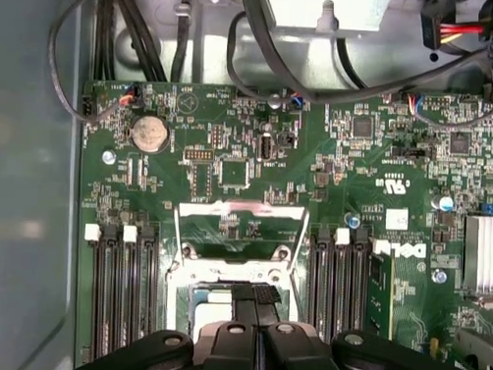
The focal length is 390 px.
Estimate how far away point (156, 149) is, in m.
0.22
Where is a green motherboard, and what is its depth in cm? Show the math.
Position in the image: (199, 173)
Opposite edges: (81, 222), (465, 222)
Size in the image = 465 - 81 = 384 px
Real size: about 22.5 cm
Depth = focal length * real size / size in the image = 390 * 22.5 / 384 = 22.9 cm
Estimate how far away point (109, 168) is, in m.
0.22
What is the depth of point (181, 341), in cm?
10.1
